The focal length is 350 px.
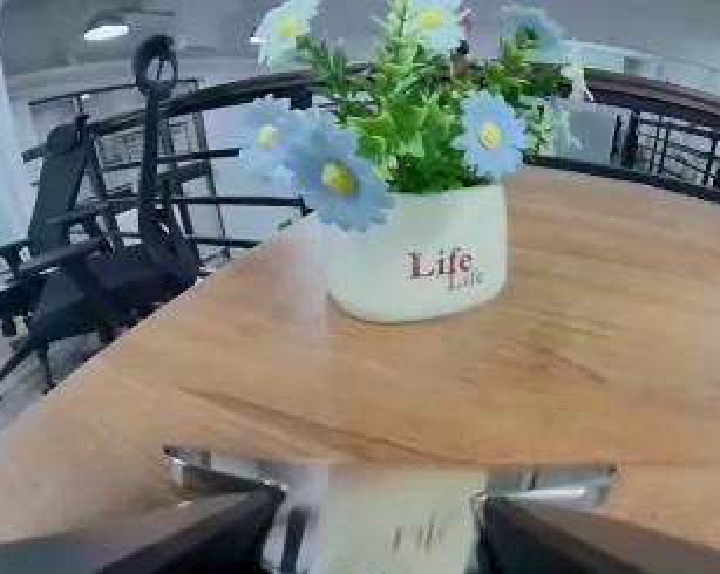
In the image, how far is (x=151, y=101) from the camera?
0.873m

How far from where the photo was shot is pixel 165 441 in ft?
0.457

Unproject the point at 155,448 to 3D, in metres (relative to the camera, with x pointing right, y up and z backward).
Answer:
(-0.092, -0.070, -0.136)

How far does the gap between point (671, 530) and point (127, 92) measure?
7.274 m

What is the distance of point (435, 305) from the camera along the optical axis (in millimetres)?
206

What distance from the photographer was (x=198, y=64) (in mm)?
5378

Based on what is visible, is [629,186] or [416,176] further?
[629,186]

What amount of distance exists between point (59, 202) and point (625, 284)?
73.72 inches

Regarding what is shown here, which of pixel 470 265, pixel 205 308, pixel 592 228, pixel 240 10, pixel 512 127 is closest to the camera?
pixel 512 127

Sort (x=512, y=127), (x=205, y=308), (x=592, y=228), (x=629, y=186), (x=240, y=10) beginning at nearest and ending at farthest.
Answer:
1. (x=512, y=127)
2. (x=205, y=308)
3. (x=592, y=228)
4. (x=629, y=186)
5. (x=240, y=10)

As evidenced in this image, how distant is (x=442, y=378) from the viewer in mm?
168

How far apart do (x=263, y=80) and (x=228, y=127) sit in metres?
6.003

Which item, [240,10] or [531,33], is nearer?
[531,33]

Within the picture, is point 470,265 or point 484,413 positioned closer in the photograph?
point 484,413

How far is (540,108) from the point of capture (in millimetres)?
173

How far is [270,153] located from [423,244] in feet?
0.293

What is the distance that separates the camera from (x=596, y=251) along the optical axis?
30.2 cm

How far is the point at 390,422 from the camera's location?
0.146m

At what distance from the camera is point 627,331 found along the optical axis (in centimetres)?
19.4

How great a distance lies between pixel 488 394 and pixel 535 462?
0.134ft

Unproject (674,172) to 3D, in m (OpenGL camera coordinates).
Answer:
(4.277, 1.706, -3.804)

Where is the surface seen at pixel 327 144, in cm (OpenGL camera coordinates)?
(-1.3, 5.5, -13.2)

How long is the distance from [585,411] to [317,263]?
0.717 feet
